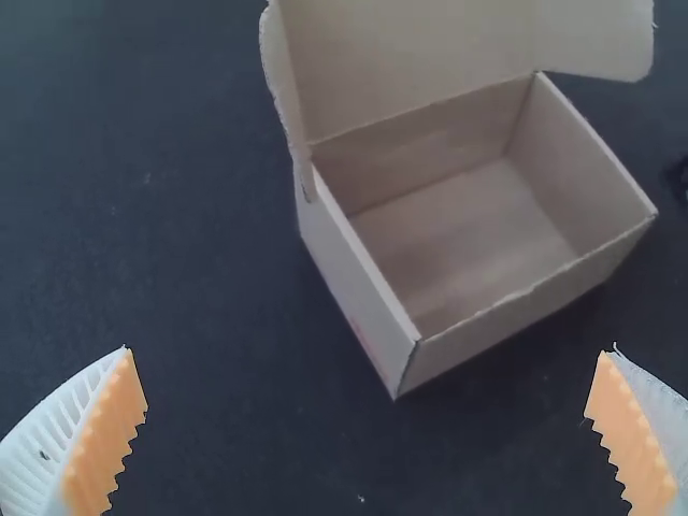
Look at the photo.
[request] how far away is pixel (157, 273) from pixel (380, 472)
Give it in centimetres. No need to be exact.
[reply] 19 centimeters
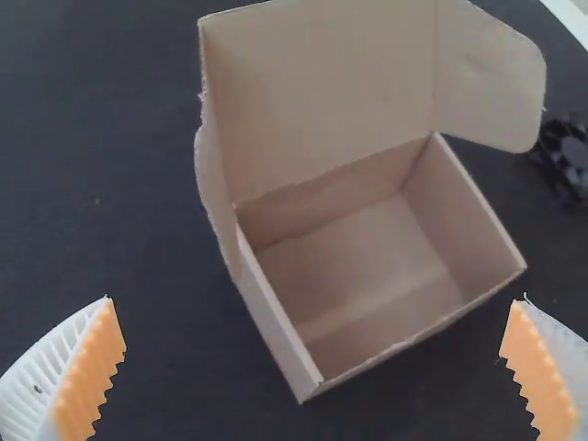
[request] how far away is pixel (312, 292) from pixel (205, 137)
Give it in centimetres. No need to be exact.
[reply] 21 centimeters
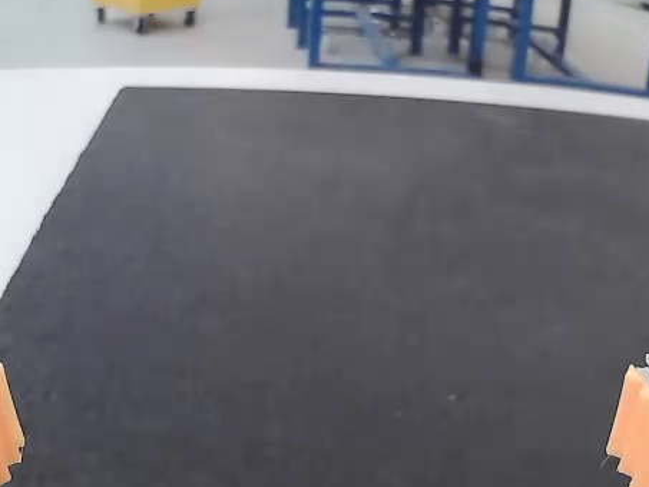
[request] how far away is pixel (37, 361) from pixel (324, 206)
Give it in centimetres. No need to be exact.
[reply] 30 centimeters
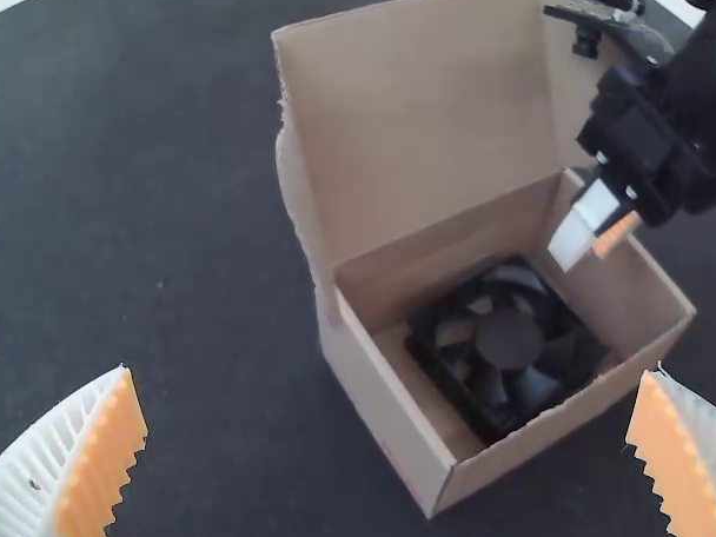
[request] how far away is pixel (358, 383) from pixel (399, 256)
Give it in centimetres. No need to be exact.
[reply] 8 centimeters
